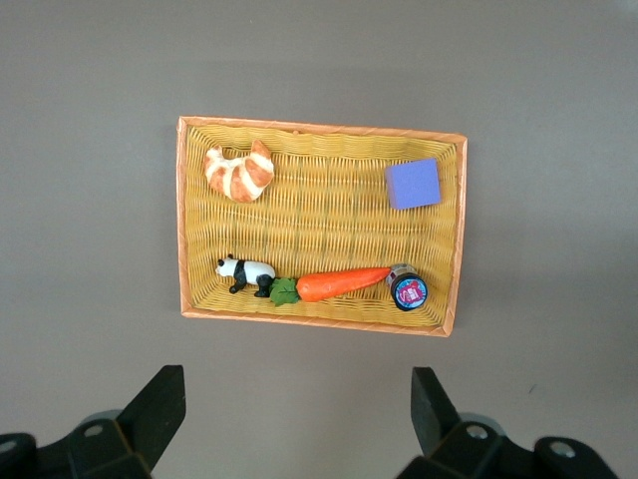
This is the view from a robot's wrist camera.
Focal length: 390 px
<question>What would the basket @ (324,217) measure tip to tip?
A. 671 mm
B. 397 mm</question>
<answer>B</answer>
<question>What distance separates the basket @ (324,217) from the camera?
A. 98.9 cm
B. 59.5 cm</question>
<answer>B</answer>
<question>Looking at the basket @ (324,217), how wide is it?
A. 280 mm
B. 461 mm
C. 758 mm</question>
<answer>A</answer>
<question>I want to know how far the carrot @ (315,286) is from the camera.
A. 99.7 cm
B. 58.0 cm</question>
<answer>B</answer>
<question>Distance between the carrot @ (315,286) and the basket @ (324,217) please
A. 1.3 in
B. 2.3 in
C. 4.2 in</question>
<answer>C</answer>
